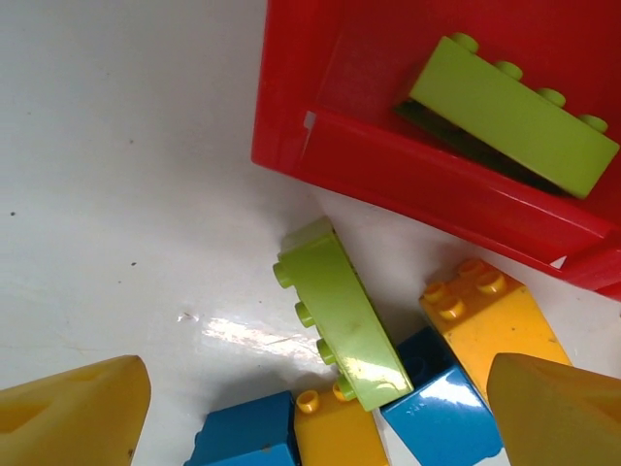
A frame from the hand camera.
How far back from the lens is the lime green lego at (344,316) in metres? Round it. Just the number.
0.13
Tell me the sideways offset of the lime green lego at (344,316) relative to the end effector. [metres] Round it.
right by 0.01
